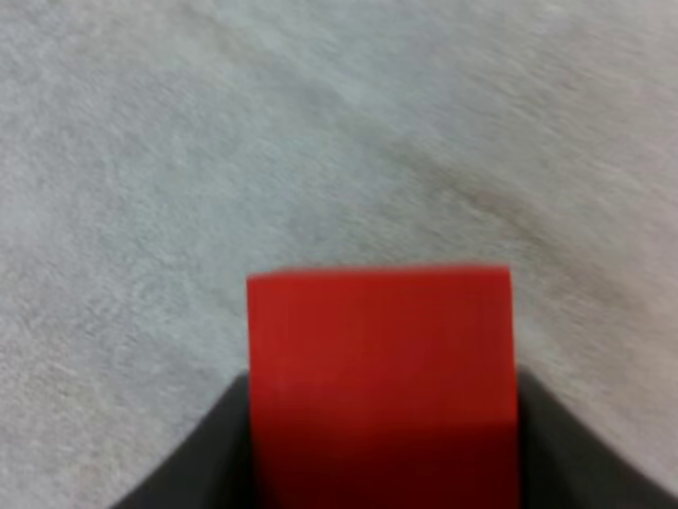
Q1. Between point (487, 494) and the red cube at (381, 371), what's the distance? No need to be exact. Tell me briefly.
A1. Just about 26mm.

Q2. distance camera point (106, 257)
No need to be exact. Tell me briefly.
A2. Depth: 328mm.

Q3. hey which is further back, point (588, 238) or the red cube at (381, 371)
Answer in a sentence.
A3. The more distant is point (588, 238).

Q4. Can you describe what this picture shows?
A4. A red block-shaped object sits between dark gripper fingers at the bottom of the view, above a mottled grey surface with a darker diagonal streak.

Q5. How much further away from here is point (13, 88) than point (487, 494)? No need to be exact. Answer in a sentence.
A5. It's 238mm farther away.

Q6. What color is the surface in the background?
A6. Mottled grey

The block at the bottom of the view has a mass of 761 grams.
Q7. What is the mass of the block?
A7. The block has a mass of 761 grams.

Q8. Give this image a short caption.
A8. Red block between dark gripper fingers

